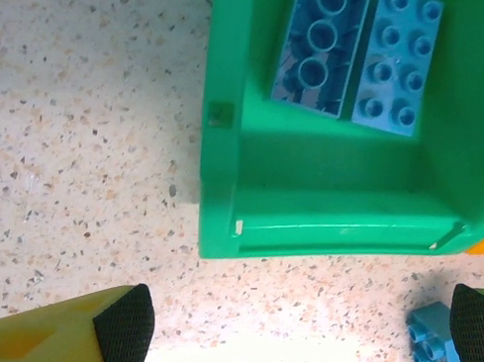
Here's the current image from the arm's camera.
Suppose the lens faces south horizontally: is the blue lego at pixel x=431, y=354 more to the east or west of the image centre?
West.

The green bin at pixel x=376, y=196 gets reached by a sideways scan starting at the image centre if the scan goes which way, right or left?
Right.

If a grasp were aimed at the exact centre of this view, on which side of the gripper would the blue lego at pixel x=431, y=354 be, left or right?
Right.

